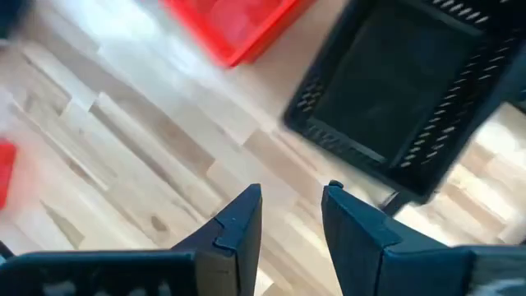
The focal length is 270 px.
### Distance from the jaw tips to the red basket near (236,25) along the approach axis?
34.6 centimetres

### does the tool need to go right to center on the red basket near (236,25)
no

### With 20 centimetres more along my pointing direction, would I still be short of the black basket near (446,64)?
yes

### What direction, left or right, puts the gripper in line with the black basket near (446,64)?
right

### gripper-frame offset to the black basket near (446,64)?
22.3 centimetres to the right, 3.8 centimetres up and 26.6 centimetres forward

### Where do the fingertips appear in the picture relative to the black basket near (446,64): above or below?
below

